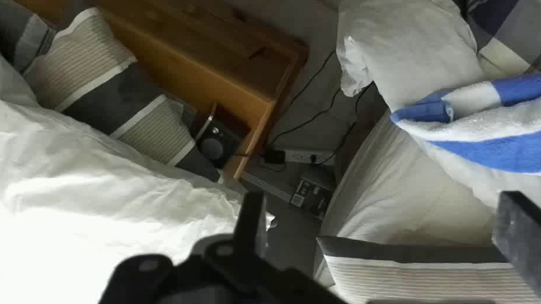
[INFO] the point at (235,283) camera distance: 4.0 in
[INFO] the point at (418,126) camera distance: 24.4 in
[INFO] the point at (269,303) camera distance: 3.5 in
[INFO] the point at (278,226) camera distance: 54.5 in
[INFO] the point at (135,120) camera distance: 27.6 in
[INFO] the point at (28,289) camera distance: 26.7 in
